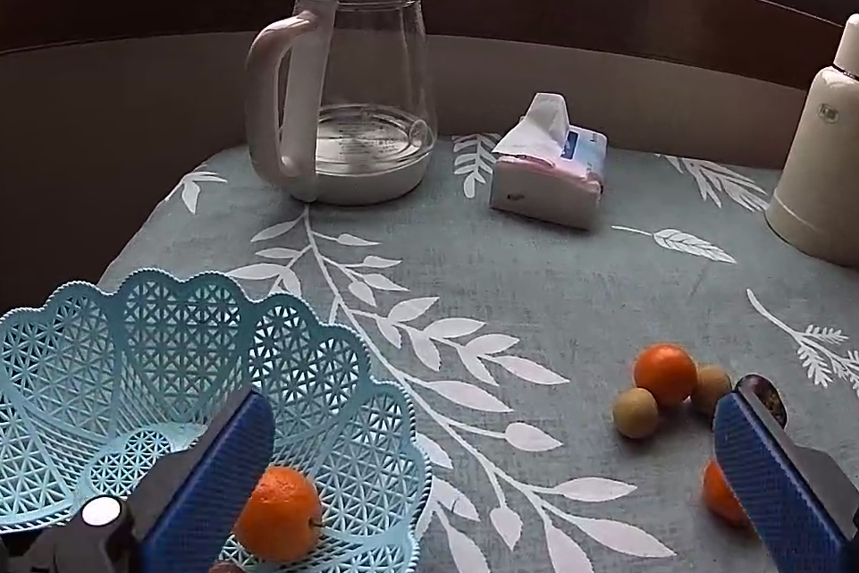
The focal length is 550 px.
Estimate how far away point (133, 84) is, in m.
0.59
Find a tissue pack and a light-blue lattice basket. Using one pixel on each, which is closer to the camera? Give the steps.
Tissue pack: pixel (547, 173), depth ≈ 45.9 cm
Light-blue lattice basket: pixel (85, 387), depth ≈ 21.5 cm
Depths: 21.5 < 45.9
Closer to the camera: light-blue lattice basket
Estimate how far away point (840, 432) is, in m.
0.29
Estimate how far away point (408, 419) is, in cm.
21.9
